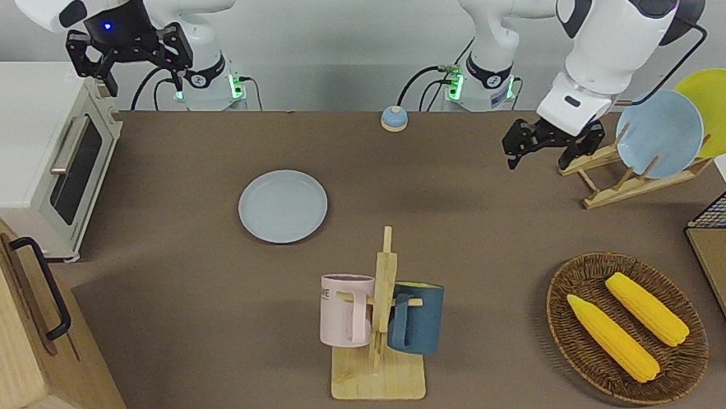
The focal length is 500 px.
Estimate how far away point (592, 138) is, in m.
0.798
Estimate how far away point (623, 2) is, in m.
0.583
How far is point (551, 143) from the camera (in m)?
0.789
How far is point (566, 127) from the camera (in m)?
0.675
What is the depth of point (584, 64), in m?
0.656
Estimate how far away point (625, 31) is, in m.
0.594
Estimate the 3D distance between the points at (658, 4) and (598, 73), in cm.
10.2
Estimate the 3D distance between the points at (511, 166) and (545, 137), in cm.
8.2
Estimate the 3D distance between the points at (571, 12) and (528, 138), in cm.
21.1
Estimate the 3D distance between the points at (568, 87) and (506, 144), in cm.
15.6
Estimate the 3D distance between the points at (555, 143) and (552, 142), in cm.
1.7
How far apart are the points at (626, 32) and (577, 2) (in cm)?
8.9
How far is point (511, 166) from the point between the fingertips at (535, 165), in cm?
5.2
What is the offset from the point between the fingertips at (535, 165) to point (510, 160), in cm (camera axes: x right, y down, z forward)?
-5.3, -0.8, -2.8
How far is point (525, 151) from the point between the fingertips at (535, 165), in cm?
6.9
